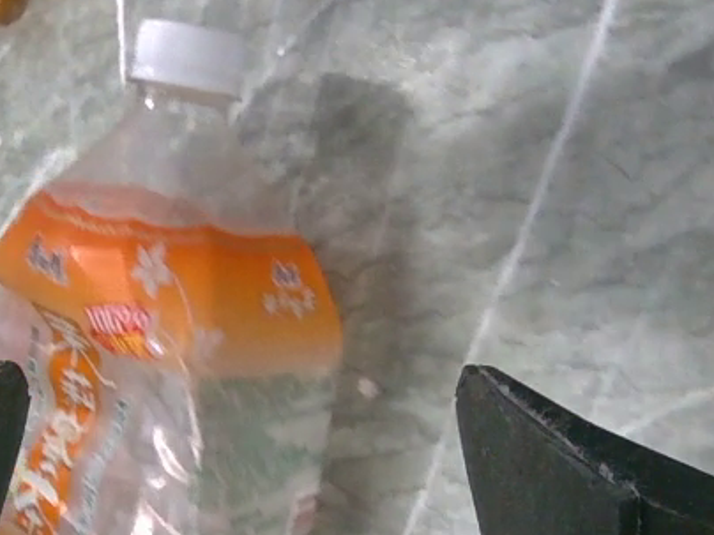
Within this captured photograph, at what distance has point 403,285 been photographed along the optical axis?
0.720 feet

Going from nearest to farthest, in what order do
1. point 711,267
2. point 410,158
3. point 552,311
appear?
point 711,267, point 552,311, point 410,158

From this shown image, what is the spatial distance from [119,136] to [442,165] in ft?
0.287

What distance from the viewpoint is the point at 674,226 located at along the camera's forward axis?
0.582ft

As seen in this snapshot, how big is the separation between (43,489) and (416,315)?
117mm

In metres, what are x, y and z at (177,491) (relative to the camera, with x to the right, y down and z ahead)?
(-0.043, 0.054, 0.179)

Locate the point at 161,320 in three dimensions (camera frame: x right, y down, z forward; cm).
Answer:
(-4.6, 1.2, 17.5)

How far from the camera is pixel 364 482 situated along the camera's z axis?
0.748 feet

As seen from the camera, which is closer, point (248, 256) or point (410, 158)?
point (248, 256)

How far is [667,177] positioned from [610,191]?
1.2 cm

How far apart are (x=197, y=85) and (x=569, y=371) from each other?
0.116 metres

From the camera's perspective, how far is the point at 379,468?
8.83 inches

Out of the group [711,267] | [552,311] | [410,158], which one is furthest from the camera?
[410,158]

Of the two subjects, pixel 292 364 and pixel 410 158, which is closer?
pixel 292 364

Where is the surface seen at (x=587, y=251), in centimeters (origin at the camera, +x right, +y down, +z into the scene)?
(5.4, -0.4, 18.9)

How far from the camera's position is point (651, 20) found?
0.181 meters

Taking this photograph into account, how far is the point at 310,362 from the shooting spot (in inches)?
7.73

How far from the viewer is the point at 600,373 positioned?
0.187m

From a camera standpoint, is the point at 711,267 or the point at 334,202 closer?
the point at 711,267

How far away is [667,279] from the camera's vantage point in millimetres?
178

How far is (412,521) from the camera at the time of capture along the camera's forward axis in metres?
0.218

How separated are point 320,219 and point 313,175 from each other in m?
0.014

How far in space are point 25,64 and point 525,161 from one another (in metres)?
0.249
